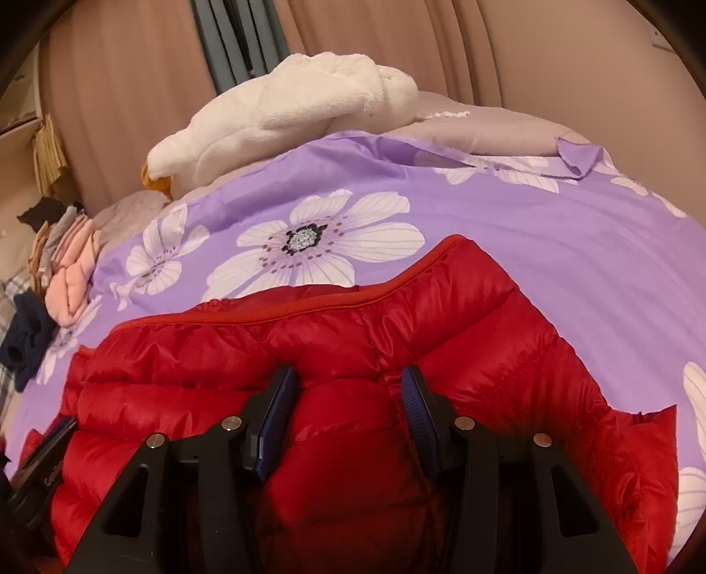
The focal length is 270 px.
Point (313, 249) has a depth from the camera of 23.0 cm.
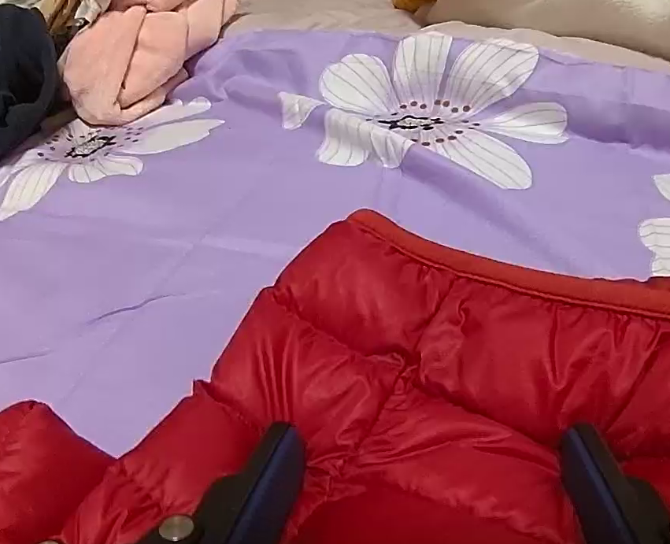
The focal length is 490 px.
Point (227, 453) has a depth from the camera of 12.1 cm.
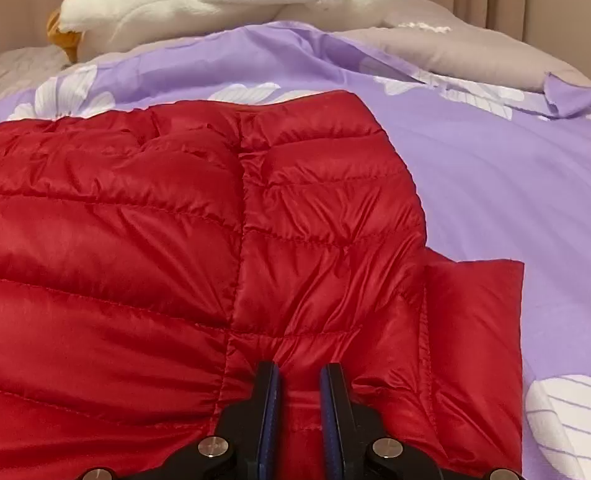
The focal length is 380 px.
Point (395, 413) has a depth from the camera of 9.6 cm.
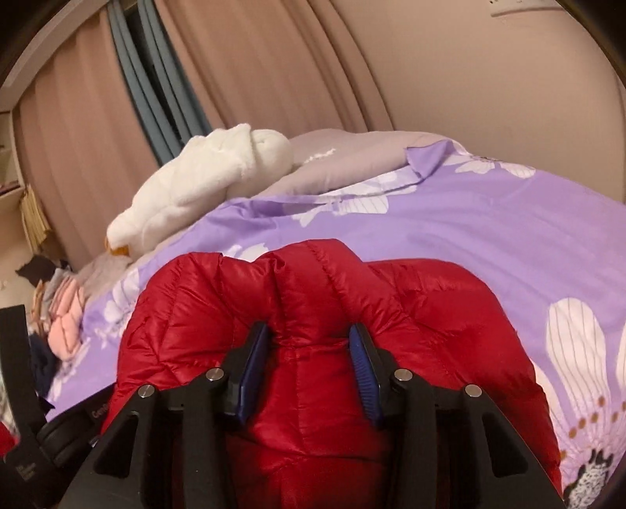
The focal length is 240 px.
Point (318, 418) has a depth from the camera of 7.7 cm.
